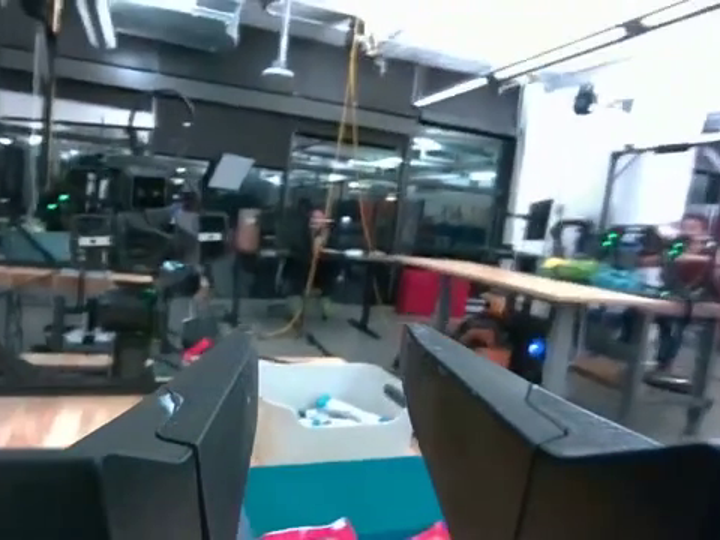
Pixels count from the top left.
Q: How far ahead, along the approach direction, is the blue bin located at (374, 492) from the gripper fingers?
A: 9.6 in or so.
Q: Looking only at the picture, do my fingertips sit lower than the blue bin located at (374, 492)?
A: No.
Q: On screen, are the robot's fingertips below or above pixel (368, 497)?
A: In the picture, the robot's fingertips are above pixel (368, 497).
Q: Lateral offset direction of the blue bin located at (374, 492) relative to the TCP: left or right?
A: Right!
